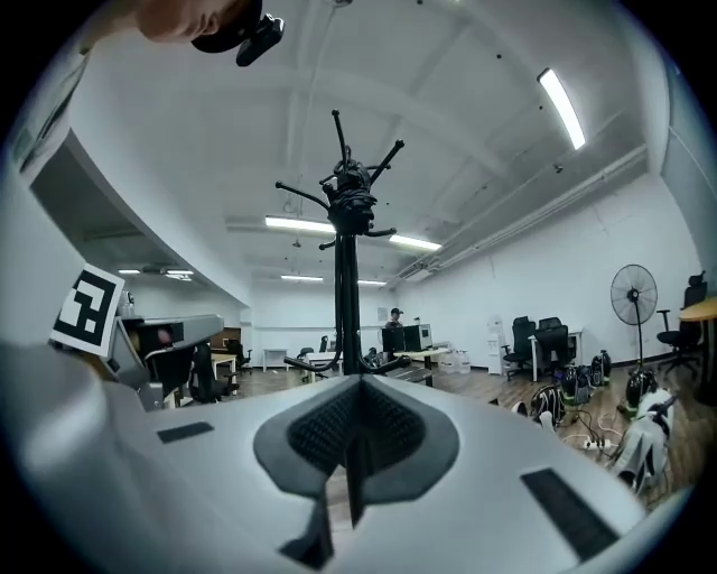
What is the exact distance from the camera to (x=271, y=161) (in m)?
2.158

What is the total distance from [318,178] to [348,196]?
125.08 inches

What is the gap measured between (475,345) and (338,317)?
15.220 feet

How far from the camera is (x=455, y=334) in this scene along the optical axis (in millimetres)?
4265

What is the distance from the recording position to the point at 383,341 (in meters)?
3.412

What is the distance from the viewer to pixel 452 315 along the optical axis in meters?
4.462

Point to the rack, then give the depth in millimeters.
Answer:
(346, 293), 345 millimeters

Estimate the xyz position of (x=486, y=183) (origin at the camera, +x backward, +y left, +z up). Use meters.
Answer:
(-2.647, -2.579, 2.172)

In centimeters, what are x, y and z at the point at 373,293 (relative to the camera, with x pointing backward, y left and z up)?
(-678.4, -51.7, -16.2)

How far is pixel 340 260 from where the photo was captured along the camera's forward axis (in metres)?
0.365

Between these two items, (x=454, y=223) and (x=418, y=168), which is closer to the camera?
(x=418, y=168)

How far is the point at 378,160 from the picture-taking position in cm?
246.6

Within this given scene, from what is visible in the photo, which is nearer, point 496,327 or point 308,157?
point 308,157

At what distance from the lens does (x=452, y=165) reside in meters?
2.426

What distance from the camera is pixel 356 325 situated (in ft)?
1.091

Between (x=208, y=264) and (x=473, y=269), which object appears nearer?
(x=208, y=264)

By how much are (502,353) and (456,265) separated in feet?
8.613

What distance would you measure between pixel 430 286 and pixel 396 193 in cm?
331.5
